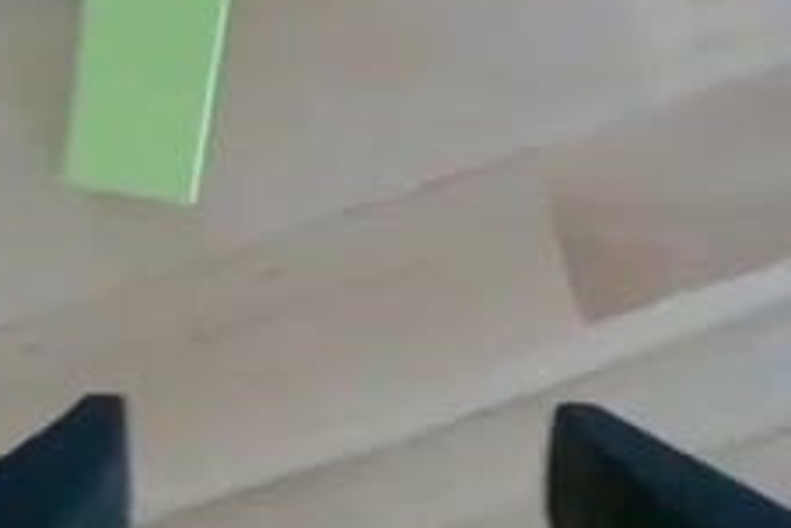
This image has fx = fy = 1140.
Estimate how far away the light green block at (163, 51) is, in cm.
23.0
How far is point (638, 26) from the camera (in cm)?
24.6
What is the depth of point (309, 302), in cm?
26.7
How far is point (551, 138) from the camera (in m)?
0.255
